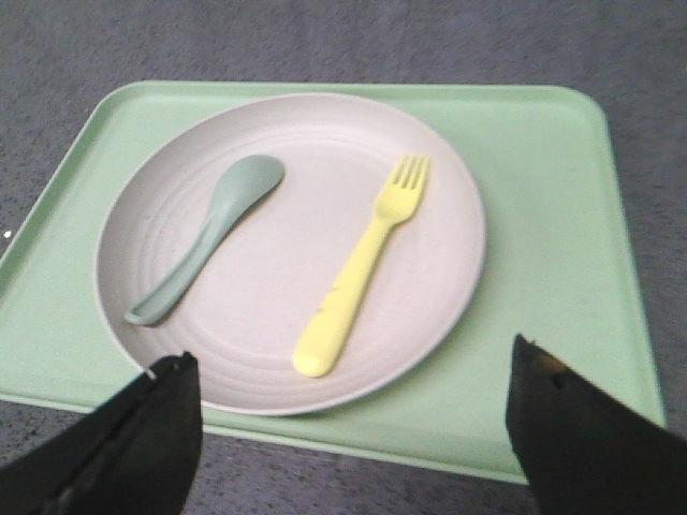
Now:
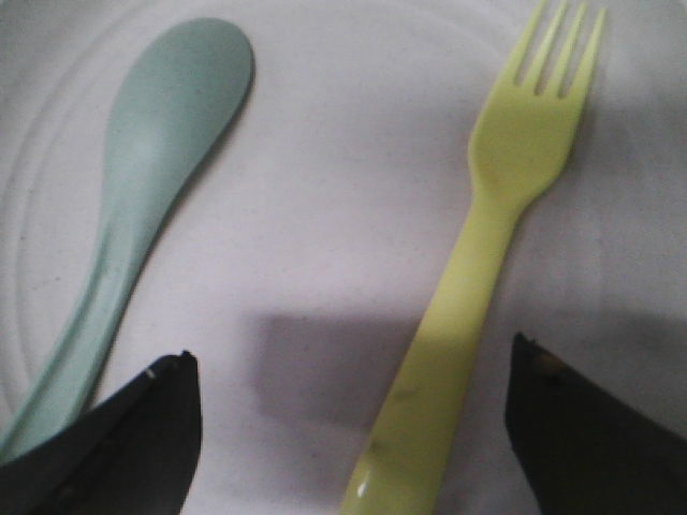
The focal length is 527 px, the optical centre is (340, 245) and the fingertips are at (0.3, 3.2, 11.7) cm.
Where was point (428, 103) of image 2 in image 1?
[359, 190]
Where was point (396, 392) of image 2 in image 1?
[331, 289]
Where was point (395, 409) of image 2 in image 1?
[330, 295]
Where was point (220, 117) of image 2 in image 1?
[267, 185]
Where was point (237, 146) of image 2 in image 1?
[271, 201]
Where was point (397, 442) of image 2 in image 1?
[329, 308]
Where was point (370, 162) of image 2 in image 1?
[331, 210]
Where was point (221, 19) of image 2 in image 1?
[271, 156]
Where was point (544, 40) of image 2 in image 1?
[406, 168]
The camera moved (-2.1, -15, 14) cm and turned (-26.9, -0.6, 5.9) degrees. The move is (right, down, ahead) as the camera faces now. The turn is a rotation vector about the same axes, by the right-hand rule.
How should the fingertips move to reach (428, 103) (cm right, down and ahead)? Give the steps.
Match in image 1: (359, 190)
Lens distortion: small
Corrected for the turn = (359, 190) rotated by (26.9, 0.6, -5.9) degrees = (347, -97)
Disparity in y = -97 - 103 = -200 px
Pixels from centre = -97 - 245 = -342 px
Depth = (focal length · move down - pixels from centre · move ahead) / disparity = (527 · (-15) - (-342) · 14) / (-200) = (-7905 - (-4788)) / (-200) = -3117 / (-200) = 15.6 cm
Right of the camera = (x - centre x) · depth / focal length = (428 - 340) · 15.6 / 527 = 2.6 cm
Down from the camera = (y - centre y) · depth / focal length = (103 - 245) · 15.6 / 527 = -4.2 cm
From the fingertips = (right, down, depth) - fingertips = (2.6, -4.2, 15.6) - (0.3, 3.2, 11.7) = (2.3, -7.4, 3.9) cm
Between the fingers? no
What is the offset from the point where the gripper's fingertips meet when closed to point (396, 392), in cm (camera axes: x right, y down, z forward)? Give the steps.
Match in image 1: (331, 289)
Lens distortion: small
Corrected for the turn = (331, 289) rotated by (26.9, 0.6, -5.9) degrees = (327, 32)
Disparity in y = 32 - 392 = -360 px
Pixels from centre = 32 - 245 = -213 px
Depth = (focal length · move down - pixels from centre · move ahead) / disparity = (527 · (-15) - (-213) · 14) / (-360) = (-7905 - (-2982)) / (-360) = -4923 / (-360) = 13.7 cm
Right of the camera = (x - centre x) · depth / focal length = (396 - 340) · 13.7 / 527 = 1.5 cm
Down from the camera = (y - centre y) · depth / focal length = (392 - 245) · 13.7 / 527 = 3.8 cm
From the fingertips = (right, down, depth) - fingertips = (1.5, 3.8, 13.7) - (0.3, 3.2, 11.7) = (1.2, 0.6, 2.0) cm
Between the fingers? no
